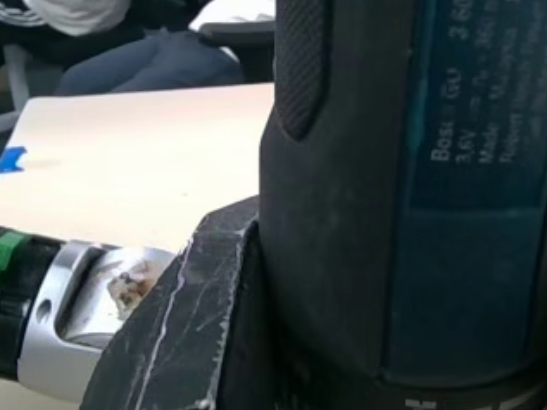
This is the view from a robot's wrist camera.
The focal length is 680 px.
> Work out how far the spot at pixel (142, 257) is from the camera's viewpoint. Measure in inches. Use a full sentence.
The depth of the spot at pixel (142, 257) is 11.0 inches.
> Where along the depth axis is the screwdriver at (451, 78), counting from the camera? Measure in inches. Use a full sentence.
The camera's distance to the screwdriver at (451, 78) comes out to 2.2 inches.
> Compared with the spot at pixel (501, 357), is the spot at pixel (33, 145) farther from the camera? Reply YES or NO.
YES
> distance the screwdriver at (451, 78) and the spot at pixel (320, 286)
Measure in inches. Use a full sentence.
The vector from the screwdriver at (451, 78) to the spot at pixel (320, 286) has a length of 1.0 inches.
